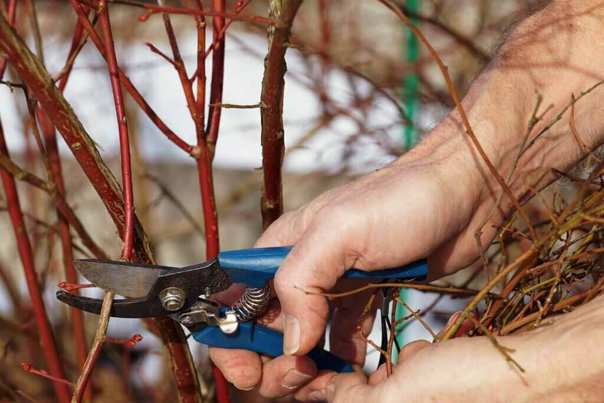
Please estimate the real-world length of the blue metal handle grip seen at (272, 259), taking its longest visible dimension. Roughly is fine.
Around 11 centimetres long.
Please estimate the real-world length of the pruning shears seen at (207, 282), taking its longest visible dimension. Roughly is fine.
Around 20 centimetres long.
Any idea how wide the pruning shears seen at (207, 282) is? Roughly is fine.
Approximately 5 centimetres.
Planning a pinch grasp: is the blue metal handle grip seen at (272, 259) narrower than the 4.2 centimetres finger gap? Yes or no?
Yes.
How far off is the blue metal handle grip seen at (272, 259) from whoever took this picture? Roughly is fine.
Estimated at 53 centimetres.
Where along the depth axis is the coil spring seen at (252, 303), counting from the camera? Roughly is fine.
The coil spring seen at (252, 303) sits about 56 centimetres away.
